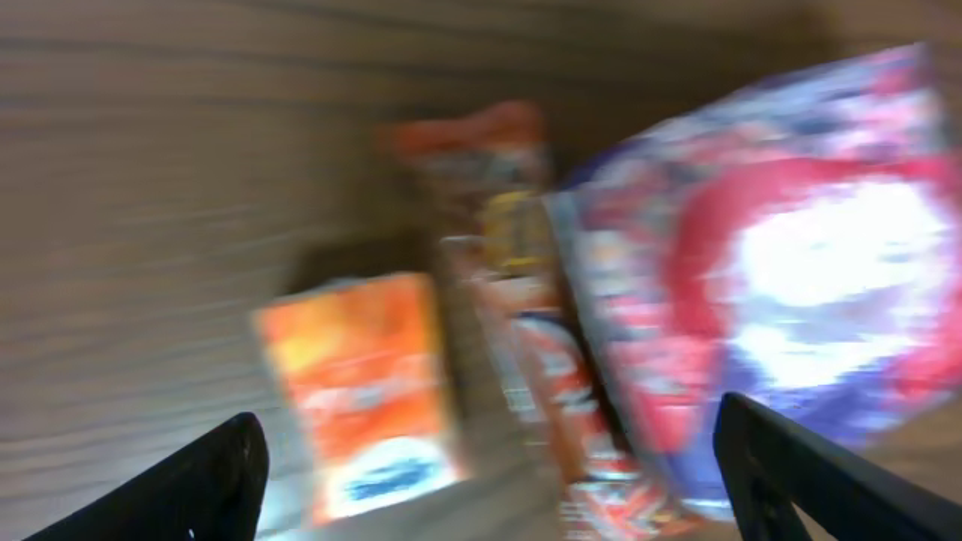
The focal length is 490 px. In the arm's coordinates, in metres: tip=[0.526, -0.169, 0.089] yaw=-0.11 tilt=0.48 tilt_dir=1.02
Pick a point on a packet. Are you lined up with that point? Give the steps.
Packet: pixel (762, 290)
Where the gripper would land: (438, 385)
Error right in the picture ≈ 0.093 m
Error up in the picture ≈ 0.029 m
Picture right, in the arm's axes = (cos(yaw), sin(yaw)) = (cos(-0.11), sin(-0.11)) = (0.994, -0.110)
Picture up, in the arm's axes = (-sin(yaw), cos(yaw)) = (0.110, 0.994)
Move = error right × picture right + error up × picture up = 0.093 × (0.994, -0.110) + 0.029 × (0.110, 0.994) = (0.096, 0.019) m
New position = tip + move = (0.526, -0.169) + (0.096, 0.019) = (0.622, -0.150) m
Length of the move = √(0.096² + 0.019²) = 0.098 m
Lined up (within 0.02 m)? 0.098 ≥ 0.02, so no
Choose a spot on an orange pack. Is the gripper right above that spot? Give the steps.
Orange pack: pixel (352, 340)
Where the gripper would land: (438, 385)
Error right in the picture ≈ -0.025 m
Error up in the picture ≈ 0.013 m
Picture right, in the arm's axes = (cos(yaw), sin(yaw)) = (cos(-0.11), sin(-0.11)) = (0.994, -0.110)
Picture up, in the arm's axes = (-sin(yaw), cos(yaw)) = (0.110, 0.994)
Move = error right × picture right + error up × picture up = -0.025 × (0.994, -0.110) + 0.013 × (0.110, 0.994) = (-0.023, 0.016) m
New position = tip + move = (0.526, -0.169) + (-0.023, 0.016) = (0.503, -0.153) m
Length of the move = √((-0.023)² + 0.016²) = 0.028 m
Lined up (within 0.02 m)? 0.028 ≥ 0.02, so no
